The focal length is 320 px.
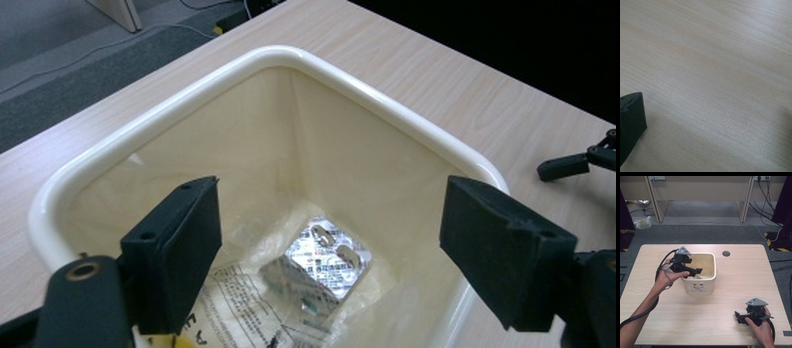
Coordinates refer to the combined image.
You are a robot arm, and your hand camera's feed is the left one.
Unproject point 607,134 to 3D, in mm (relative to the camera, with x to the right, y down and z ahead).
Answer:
(286, -38, 298)

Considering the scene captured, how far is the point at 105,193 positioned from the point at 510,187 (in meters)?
0.356

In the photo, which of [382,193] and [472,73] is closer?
[382,193]

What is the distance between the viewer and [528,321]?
0.224 ft

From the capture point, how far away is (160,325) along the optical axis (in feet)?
0.222

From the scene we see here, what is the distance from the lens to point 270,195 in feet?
0.878

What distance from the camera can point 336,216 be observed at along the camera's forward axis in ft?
0.884

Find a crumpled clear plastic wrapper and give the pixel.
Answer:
[248,305]

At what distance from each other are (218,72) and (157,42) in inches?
59.53

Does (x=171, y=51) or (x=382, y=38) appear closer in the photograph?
(x=382, y=38)

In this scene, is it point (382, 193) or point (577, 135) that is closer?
point (382, 193)

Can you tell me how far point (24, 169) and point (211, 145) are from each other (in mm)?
243

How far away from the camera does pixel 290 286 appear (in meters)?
0.244

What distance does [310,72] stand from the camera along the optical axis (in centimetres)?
18.1

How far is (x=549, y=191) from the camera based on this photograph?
1.083 feet

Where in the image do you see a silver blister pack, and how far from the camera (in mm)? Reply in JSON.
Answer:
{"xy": [327, 261], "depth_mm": 252}

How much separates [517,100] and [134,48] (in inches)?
59.44

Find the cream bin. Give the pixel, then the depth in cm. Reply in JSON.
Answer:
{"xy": [375, 94], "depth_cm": 16.7}

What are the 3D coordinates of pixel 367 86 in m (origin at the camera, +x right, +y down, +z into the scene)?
(0.032, -0.047, 0.169)

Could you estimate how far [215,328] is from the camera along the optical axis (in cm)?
22.9
